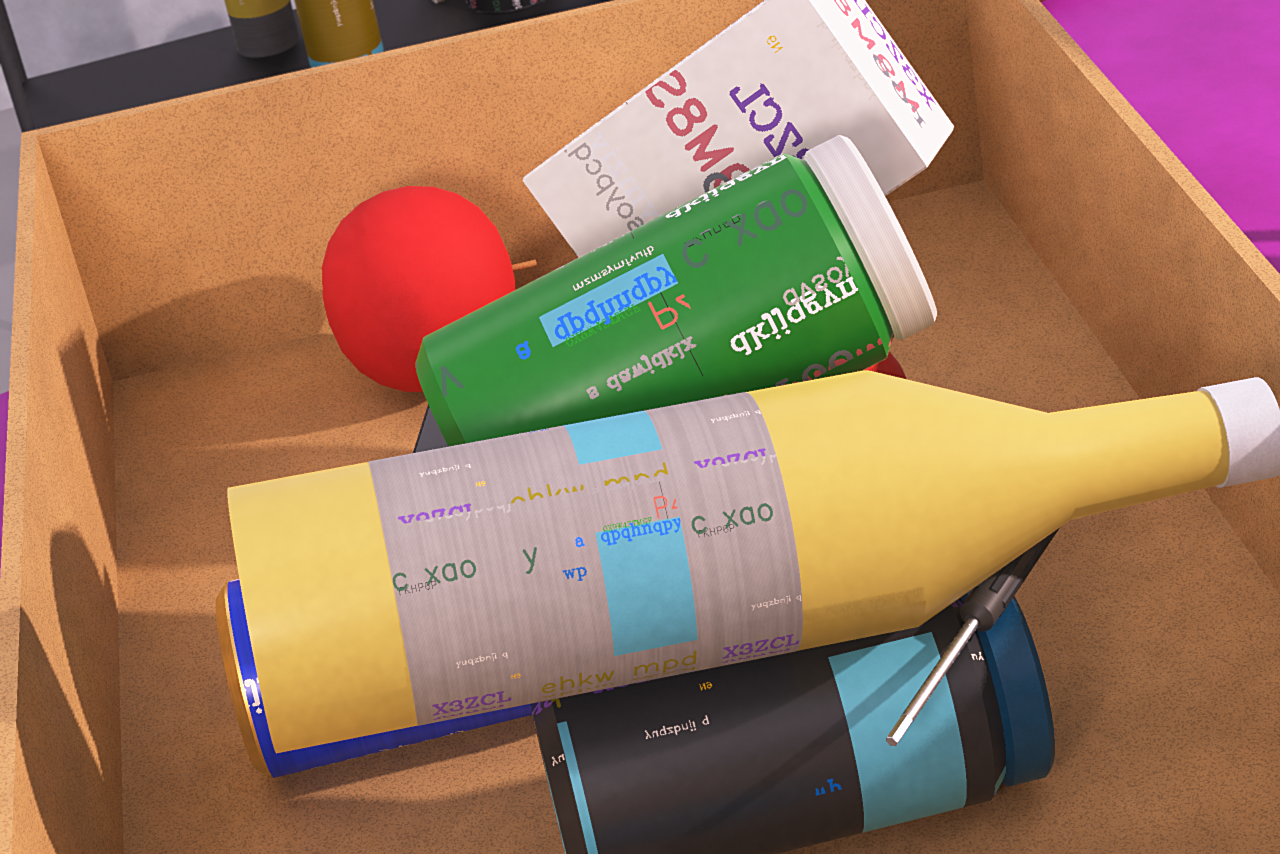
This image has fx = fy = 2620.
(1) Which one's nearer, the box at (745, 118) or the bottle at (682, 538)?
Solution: That would be the bottle.
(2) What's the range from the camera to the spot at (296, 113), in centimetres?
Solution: Close to 107.2 centimetres.
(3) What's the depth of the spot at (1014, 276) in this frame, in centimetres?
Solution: Depth: 107.0 centimetres.
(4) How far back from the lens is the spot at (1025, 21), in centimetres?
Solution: The spot at (1025, 21) sits about 101.4 centimetres away.
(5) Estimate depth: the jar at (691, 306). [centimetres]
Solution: That's 78.5 centimetres.
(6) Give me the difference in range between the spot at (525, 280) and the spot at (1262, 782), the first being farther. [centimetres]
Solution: By about 34.1 centimetres.
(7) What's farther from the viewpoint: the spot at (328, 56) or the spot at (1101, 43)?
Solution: The spot at (328, 56).
